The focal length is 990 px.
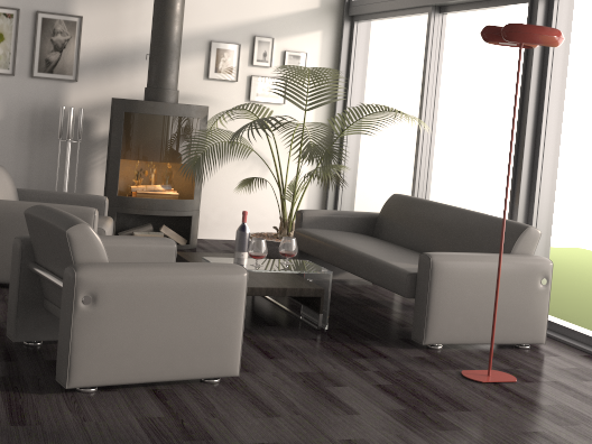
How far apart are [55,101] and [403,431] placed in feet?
18.0

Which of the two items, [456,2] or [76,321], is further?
[456,2]

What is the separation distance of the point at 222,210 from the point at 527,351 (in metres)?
4.14

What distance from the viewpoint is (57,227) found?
4.35m

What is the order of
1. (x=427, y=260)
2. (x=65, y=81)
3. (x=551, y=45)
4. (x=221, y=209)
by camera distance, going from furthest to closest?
(x=221, y=209)
(x=65, y=81)
(x=427, y=260)
(x=551, y=45)

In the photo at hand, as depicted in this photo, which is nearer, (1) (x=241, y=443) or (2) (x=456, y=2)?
(1) (x=241, y=443)

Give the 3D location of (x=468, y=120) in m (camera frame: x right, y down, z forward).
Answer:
(1.77, -1.04, 10.15)

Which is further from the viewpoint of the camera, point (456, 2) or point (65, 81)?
point (65, 81)

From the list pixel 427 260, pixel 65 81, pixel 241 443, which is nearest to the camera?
pixel 241 443

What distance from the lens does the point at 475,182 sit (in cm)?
1028

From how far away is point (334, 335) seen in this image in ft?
19.0

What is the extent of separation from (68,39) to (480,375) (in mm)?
5106

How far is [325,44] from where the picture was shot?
9.48 metres

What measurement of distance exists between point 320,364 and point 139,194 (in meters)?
3.73

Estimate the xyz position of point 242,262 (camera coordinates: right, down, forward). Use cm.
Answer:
(-31, 24, 587)

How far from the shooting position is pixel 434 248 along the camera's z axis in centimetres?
667

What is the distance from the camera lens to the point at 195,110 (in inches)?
331

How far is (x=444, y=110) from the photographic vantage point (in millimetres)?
10035

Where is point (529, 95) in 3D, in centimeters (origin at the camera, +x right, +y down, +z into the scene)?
(155, -84, 654)

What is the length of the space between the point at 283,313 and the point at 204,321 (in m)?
1.83

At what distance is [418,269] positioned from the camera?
18.5 ft

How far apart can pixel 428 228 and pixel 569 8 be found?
1.75m

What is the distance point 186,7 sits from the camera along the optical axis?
352 inches
